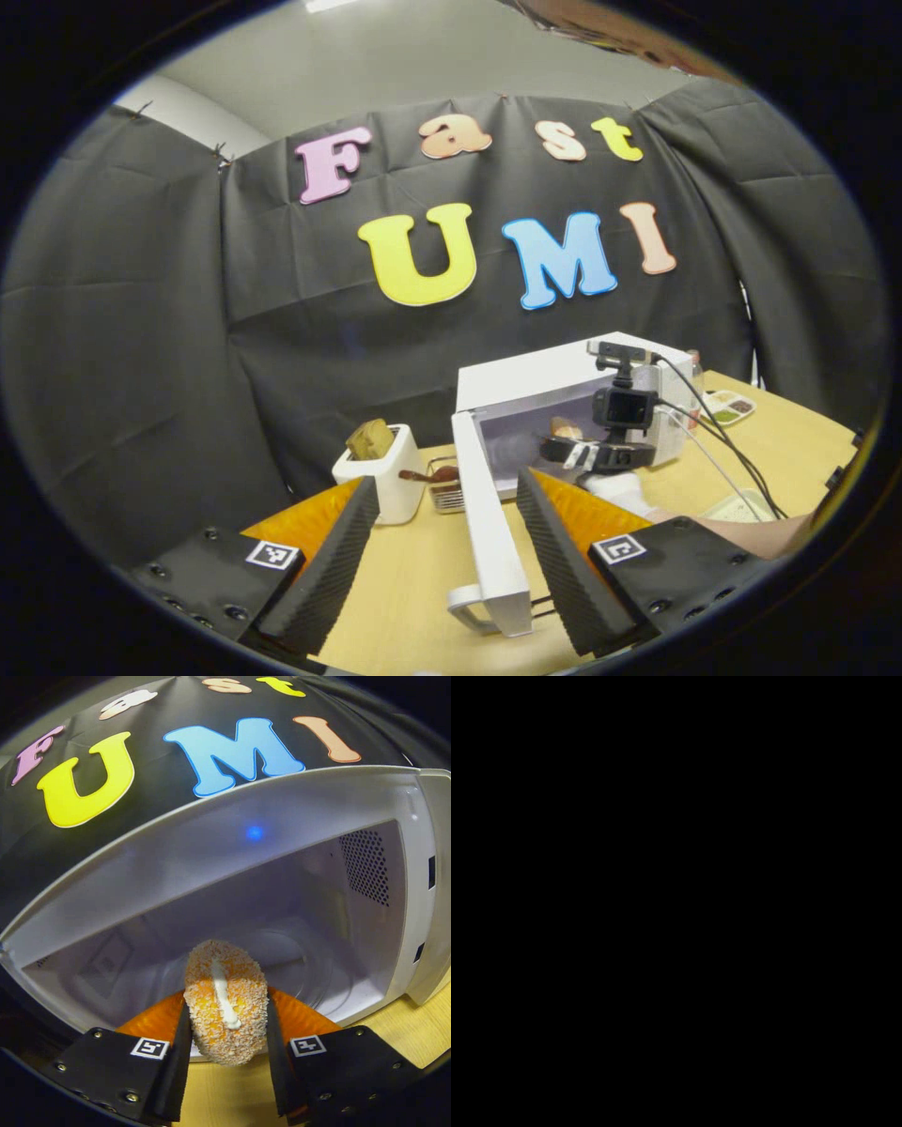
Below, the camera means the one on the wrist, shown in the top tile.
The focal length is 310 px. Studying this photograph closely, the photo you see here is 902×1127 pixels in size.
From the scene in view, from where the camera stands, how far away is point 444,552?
0.418 m

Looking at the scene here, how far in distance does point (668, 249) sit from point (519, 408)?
3.425ft

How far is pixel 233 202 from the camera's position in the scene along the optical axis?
800mm

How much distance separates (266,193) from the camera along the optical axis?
0.832m

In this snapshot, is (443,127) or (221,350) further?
(443,127)

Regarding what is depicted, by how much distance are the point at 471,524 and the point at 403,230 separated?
0.880 m

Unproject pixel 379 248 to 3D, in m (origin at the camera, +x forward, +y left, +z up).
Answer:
(0.857, 0.213, 0.310)

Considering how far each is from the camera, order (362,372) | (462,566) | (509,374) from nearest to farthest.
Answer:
(462,566)
(509,374)
(362,372)

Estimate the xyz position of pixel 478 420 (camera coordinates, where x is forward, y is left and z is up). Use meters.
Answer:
(0.468, -0.046, -0.153)

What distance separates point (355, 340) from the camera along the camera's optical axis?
0.843m

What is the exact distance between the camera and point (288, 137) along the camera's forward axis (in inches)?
33.82

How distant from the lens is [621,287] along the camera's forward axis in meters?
0.933

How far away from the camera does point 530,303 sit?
917mm

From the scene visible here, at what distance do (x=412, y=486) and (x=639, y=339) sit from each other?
25.40 inches

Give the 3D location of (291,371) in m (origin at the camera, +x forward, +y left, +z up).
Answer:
(0.816, 0.483, -0.114)

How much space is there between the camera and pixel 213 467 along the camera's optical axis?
1.788 feet

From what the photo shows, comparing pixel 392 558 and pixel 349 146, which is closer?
pixel 392 558

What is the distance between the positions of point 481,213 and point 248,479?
1.186 metres

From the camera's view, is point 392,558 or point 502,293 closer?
point 392,558

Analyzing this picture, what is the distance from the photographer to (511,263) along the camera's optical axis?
2.968 feet

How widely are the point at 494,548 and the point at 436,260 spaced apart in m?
0.847

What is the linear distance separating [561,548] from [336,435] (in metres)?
0.917

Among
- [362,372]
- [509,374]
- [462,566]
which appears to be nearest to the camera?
[462,566]
